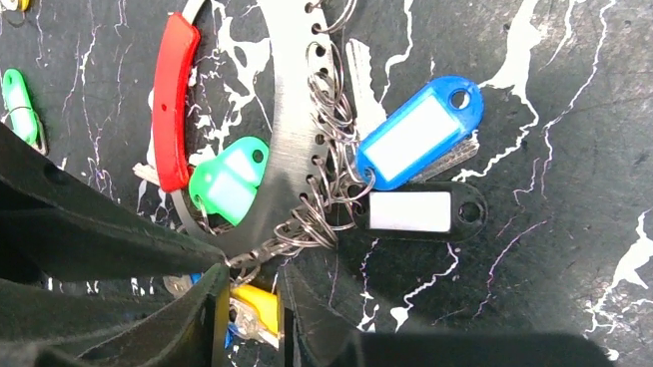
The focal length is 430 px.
If the robot must leave behind whichever item appears nearer the top of the photo, which of the small blue tag near (435, 120) or the white tag near (403, 211) does it take?
the white tag
From the viewpoint of someone standing in front of the camera but facing away from the lens, on which side, right or left, does the small blue tag near (435, 120) sit relative to the green key near (227, 177)?
right
If an outpainting tool extended the scene outward past the white tag near (403, 211), away from the green key near (227, 177), which border would grow, left or right?
right
In a y-up frame laid over the photo, is the y component of the offset vector from the white tag near (403, 211) toward the small blue tag near (435, 120) negative or positive?
positive
If you faced the camera, which of your ears, right or left, would be farther from the small blue tag near (435, 120)?
right
With the camera's leftward direction counted as positive, is the sideways correction the gripper needs to line up with the white tag near (403, 211) positive or negative?
negative
